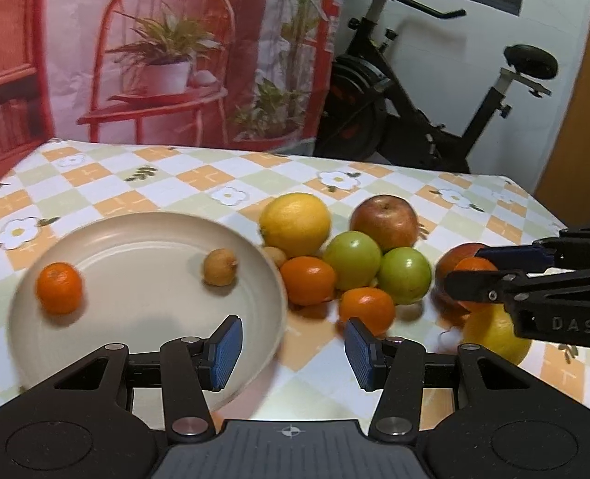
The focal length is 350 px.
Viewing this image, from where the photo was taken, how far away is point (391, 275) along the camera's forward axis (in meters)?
0.26

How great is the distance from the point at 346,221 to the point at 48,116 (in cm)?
65.6

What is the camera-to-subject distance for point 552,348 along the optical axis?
0.24 metres

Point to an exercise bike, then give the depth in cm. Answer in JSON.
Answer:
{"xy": [400, 98], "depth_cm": 121.9}

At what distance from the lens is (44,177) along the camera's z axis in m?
0.36

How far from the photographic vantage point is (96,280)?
23.4 centimetres

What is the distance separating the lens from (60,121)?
0.60 metres

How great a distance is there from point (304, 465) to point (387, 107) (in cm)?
144.0

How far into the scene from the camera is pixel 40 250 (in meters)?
0.25

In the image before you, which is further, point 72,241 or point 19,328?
point 72,241

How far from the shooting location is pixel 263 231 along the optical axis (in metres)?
0.28

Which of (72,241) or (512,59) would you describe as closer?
(72,241)

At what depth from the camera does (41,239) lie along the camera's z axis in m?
0.27

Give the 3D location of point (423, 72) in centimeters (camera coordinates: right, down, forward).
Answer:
(57.8, -75.0, 135.0)

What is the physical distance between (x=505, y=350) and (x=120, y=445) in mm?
230

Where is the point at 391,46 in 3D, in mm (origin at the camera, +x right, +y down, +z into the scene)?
(452, -902, 1399)

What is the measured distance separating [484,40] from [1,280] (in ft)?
5.33

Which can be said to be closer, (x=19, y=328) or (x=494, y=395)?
(x=494, y=395)
